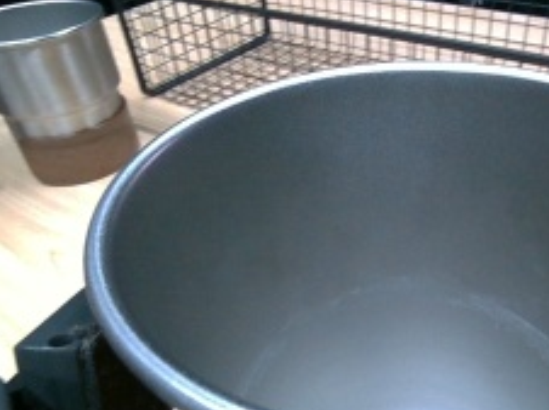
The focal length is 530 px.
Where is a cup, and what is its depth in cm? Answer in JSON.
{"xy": [32, 44], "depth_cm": 26.1}
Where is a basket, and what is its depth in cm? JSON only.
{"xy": [377, 6], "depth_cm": 55.2}
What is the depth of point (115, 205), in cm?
7.1
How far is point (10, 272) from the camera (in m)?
0.254
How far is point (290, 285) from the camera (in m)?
0.117
